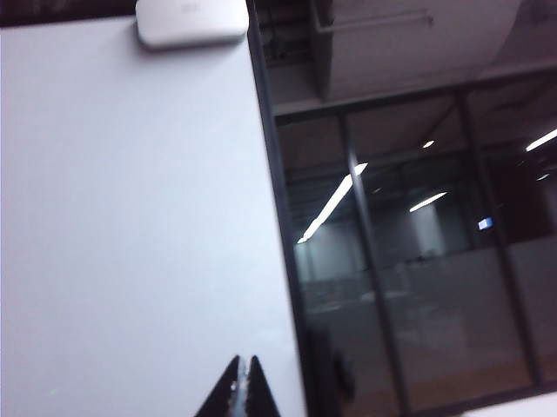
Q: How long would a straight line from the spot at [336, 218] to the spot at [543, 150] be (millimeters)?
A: About 1859 mm.
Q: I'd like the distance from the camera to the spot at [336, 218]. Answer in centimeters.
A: About 323.2 cm.
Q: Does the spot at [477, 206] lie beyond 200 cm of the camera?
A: Yes.
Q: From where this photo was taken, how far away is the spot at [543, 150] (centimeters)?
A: About 335.8 cm.
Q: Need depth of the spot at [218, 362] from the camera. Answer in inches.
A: About 17.0 in.
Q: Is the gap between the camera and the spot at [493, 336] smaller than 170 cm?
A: No.
